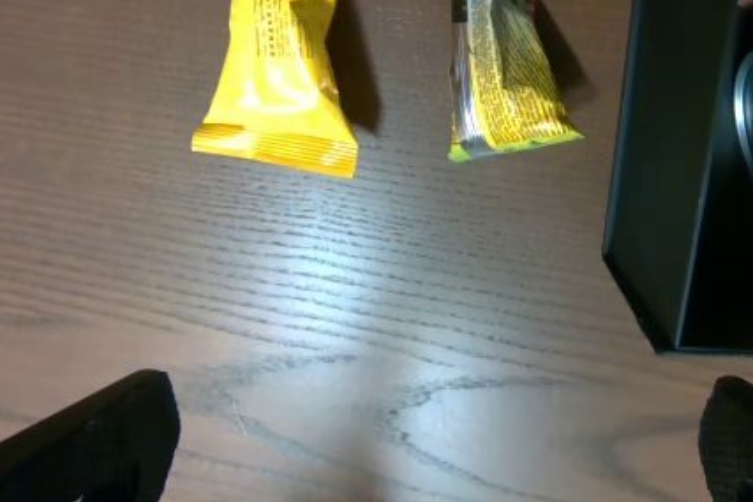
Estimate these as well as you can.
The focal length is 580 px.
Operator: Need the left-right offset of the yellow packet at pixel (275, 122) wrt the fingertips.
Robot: 60 millimetres left
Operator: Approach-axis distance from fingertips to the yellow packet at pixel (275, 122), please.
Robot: 136 millimetres
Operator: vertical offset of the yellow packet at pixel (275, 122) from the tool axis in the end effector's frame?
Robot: 4 millimetres up
